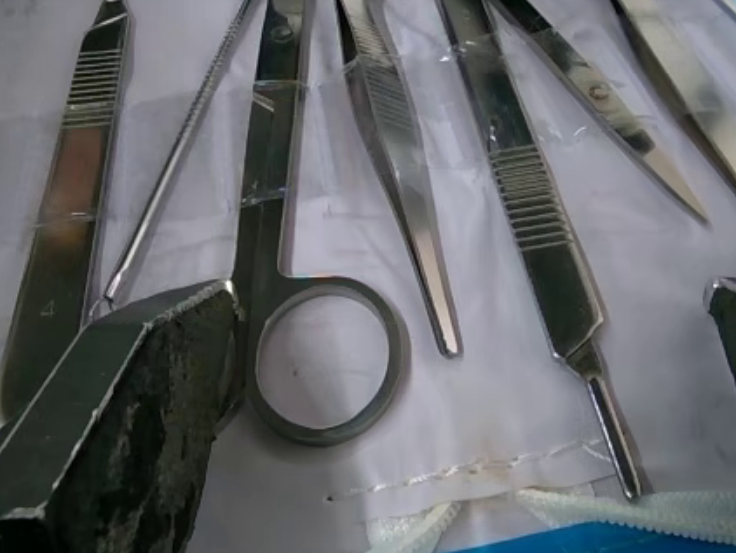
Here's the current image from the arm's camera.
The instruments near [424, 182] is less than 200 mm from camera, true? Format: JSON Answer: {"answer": true}
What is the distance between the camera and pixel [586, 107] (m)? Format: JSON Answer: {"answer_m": 0.128}
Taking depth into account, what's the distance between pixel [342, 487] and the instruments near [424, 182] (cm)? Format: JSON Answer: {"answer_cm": 5.4}
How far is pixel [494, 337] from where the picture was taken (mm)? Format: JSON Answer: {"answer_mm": 101}
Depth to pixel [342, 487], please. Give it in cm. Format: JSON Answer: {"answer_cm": 9.1}
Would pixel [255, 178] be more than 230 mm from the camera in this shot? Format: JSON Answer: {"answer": false}
